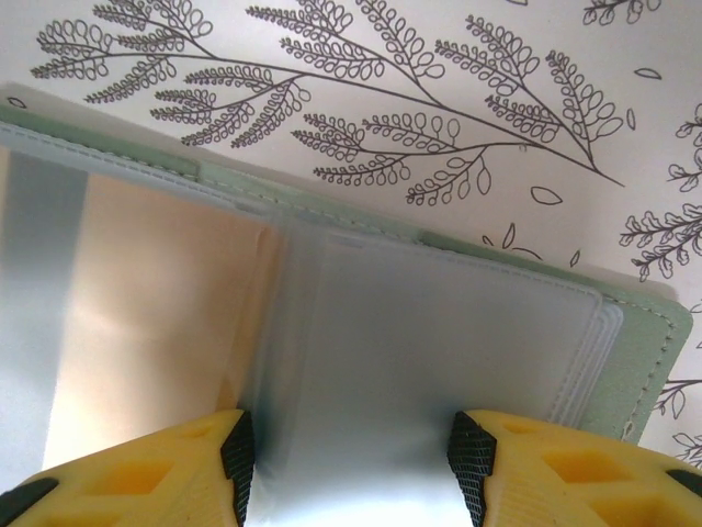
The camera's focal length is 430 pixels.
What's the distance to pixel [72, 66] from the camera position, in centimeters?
Roughly 7.8 cm.

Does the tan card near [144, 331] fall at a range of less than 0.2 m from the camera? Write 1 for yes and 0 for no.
1

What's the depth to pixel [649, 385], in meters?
Roughly 0.090 m.

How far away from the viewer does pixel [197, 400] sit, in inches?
Roughly 3.4 in.

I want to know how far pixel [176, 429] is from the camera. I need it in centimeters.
Roughly 7.9 cm.

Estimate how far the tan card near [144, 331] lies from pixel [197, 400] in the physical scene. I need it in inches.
Roughly 0.7 in.

